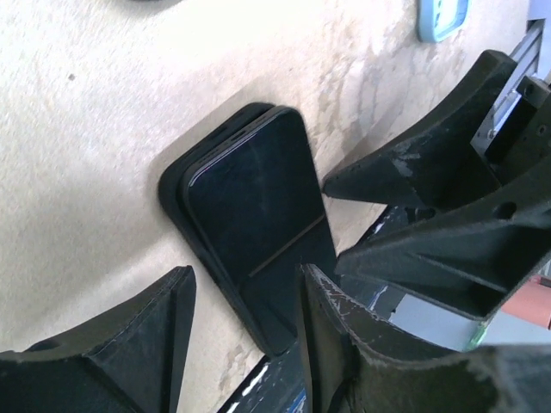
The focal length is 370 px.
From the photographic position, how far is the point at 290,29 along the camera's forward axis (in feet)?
0.62

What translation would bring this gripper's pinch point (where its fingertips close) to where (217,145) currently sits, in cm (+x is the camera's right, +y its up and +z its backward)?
(-1.4, 5.3, -1.4)

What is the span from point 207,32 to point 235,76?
0.91 inches

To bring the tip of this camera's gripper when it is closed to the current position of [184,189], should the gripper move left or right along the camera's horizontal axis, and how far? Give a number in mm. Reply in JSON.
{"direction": "left", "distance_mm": 25}

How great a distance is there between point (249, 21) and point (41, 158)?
10.7 cm

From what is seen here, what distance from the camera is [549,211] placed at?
0.15 m

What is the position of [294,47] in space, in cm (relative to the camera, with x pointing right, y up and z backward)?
(1.0, 8.3, -19.5)

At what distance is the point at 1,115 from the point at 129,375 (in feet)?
0.29

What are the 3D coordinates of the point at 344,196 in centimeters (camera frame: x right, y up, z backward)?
(4.5, 0.6, -24.4)

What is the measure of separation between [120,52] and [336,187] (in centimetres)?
14.9

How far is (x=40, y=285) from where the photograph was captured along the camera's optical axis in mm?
131

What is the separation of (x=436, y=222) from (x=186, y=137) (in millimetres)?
120

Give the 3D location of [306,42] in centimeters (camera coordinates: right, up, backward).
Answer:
(1.7, 8.9, -20.1)

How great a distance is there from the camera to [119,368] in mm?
71

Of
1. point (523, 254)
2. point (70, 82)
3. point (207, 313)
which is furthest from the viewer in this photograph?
point (207, 313)

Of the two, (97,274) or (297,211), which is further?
(297,211)

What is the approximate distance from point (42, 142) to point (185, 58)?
64 millimetres

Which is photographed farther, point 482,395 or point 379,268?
point 379,268

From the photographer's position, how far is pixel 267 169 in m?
0.18

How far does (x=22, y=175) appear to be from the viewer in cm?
11.9

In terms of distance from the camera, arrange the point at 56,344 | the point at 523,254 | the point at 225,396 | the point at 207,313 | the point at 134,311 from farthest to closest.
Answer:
the point at 225,396 > the point at 207,313 > the point at 523,254 > the point at 134,311 > the point at 56,344

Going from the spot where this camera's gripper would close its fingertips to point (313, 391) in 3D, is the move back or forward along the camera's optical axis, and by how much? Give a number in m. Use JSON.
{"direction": "back", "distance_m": 0.035}

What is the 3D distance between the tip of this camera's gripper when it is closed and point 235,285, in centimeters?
4.1

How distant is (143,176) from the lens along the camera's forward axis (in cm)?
15.0

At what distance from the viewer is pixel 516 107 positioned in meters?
0.20

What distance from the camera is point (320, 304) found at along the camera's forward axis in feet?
0.34

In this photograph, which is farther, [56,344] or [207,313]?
[207,313]
